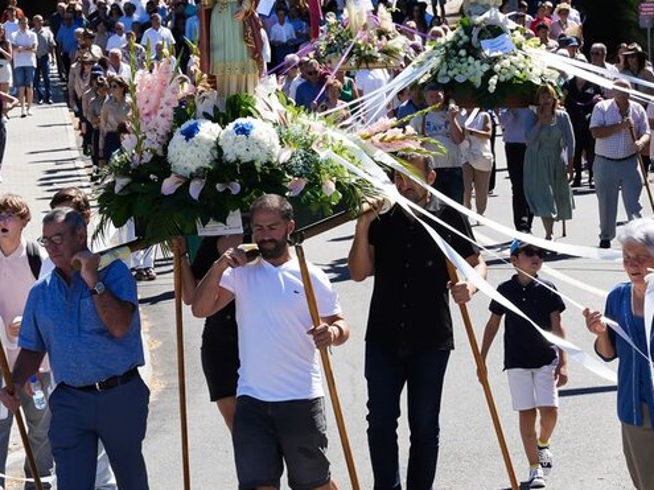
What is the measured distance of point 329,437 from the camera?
12.4 meters

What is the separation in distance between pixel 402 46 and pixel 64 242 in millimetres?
13655

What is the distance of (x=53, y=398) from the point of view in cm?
890

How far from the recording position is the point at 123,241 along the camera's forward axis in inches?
370

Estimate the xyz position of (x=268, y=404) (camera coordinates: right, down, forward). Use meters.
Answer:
(-0.29, 0.79, 8.53)

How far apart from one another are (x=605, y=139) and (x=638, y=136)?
3.29ft

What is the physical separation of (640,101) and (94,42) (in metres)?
14.1

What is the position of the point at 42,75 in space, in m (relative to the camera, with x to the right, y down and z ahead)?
(-5.98, -3.56, 36.47)

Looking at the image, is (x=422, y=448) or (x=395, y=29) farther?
(x=395, y=29)

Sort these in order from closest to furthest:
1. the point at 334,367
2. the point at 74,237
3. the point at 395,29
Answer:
the point at 74,237, the point at 334,367, the point at 395,29

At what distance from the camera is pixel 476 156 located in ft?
64.7

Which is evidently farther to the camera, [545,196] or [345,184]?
[545,196]

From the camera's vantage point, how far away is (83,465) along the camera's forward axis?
345 inches

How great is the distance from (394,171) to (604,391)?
380 centimetres

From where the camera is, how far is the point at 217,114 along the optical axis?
9.48 meters

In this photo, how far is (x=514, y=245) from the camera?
35.0 ft

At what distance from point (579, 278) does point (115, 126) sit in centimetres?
588

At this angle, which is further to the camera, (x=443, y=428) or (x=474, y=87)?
(x=474, y=87)

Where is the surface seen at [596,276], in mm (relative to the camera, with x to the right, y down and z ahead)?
(2708, 319, 17369)

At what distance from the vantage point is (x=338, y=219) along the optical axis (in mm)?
9495

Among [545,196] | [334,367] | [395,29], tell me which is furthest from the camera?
[395,29]

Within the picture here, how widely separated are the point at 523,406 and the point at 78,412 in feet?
9.76

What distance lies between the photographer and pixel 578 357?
8570 millimetres
